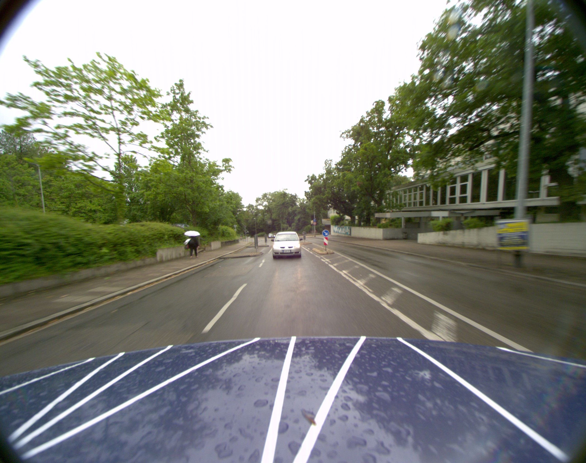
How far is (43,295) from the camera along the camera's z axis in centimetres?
568

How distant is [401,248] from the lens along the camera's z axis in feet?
44.8

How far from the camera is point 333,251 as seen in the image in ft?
48.7

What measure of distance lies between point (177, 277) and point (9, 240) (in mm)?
4343

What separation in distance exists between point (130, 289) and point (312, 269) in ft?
20.1

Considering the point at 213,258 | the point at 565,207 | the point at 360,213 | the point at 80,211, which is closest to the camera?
the point at 565,207

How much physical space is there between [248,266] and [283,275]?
124 inches

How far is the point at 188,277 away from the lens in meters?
8.43

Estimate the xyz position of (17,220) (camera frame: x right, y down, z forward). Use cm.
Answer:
(-784, -39, 582)

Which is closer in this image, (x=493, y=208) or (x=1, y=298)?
(x=1, y=298)

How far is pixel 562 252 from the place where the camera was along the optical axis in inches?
305

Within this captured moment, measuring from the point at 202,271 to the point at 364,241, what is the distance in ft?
56.6

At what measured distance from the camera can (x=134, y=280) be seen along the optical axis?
750 centimetres

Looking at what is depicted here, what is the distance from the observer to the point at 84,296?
558cm

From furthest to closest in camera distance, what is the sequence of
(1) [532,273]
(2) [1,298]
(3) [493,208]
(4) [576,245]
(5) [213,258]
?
1. (3) [493,208]
2. (5) [213,258]
3. (4) [576,245]
4. (1) [532,273]
5. (2) [1,298]

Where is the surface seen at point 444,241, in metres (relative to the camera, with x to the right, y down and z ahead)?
(9.83, 0.52, 13.49)

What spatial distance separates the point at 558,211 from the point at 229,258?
52.2 ft

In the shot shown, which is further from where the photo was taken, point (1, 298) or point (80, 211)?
point (80, 211)

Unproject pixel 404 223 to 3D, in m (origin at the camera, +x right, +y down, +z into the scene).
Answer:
(11.73, -1.04, 21.80)

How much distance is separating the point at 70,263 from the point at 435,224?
19549 millimetres

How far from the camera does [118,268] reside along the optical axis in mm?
8308

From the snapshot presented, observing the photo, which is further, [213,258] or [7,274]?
[213,258]

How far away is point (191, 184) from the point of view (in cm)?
1862
